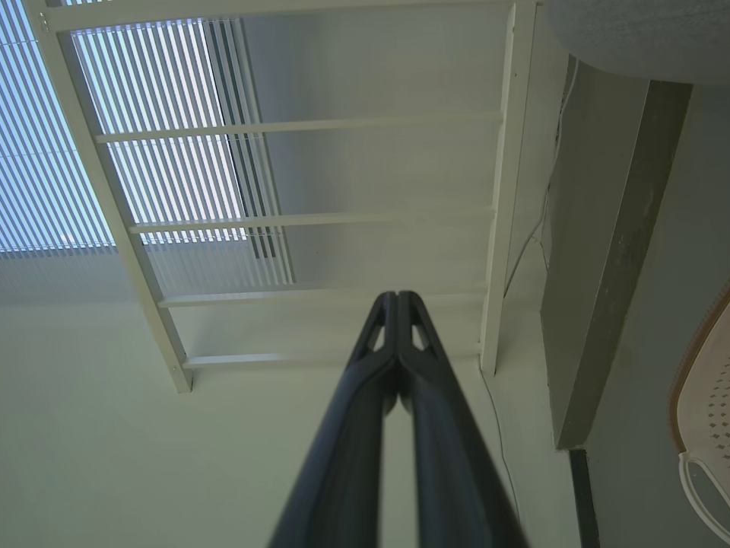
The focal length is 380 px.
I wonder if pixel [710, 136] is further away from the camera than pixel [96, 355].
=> No
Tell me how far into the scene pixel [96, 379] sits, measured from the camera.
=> Approx. 43.1 inches
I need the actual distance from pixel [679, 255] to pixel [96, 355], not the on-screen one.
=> Approx. 56.9 inches
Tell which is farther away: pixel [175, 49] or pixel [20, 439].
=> Pixel [20, 439]
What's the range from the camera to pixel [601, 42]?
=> Approx. 10.8 inches
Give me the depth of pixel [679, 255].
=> Approx. 22.7 inches
